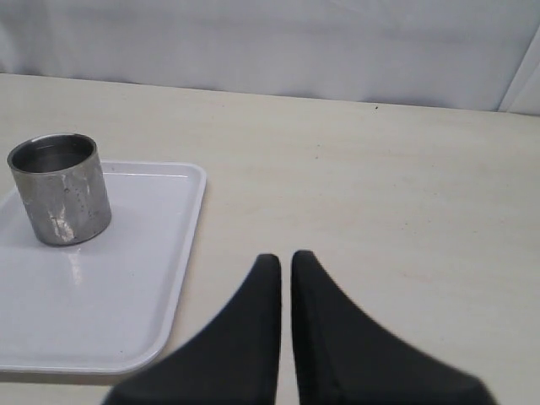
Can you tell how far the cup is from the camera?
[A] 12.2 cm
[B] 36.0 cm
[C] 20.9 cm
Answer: [B] 36.0 cm
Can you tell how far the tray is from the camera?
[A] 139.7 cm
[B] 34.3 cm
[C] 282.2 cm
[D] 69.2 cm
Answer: [B] 34.3 cm
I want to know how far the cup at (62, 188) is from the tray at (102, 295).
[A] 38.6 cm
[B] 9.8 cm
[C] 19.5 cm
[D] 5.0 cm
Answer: [B] 9.8 cm
